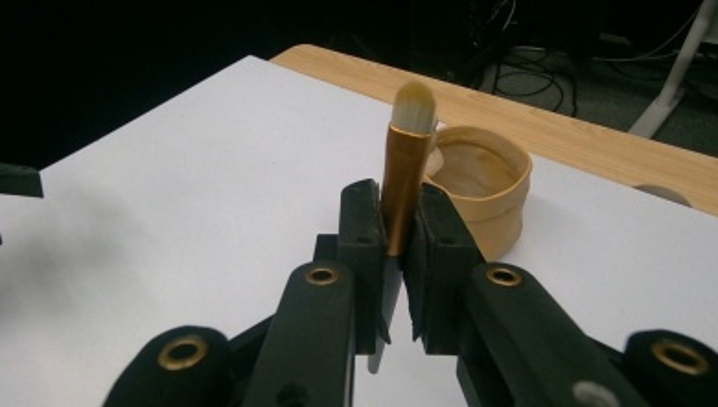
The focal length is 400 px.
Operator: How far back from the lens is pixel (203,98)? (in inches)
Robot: 21.1
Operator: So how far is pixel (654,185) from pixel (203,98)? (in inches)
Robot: 20.4
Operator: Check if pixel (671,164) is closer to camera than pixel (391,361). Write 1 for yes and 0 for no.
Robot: 0
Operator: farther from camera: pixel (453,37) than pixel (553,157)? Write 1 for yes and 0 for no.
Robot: 1
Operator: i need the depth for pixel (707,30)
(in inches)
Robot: 47.2
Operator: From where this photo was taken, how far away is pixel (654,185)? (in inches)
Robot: 13.5
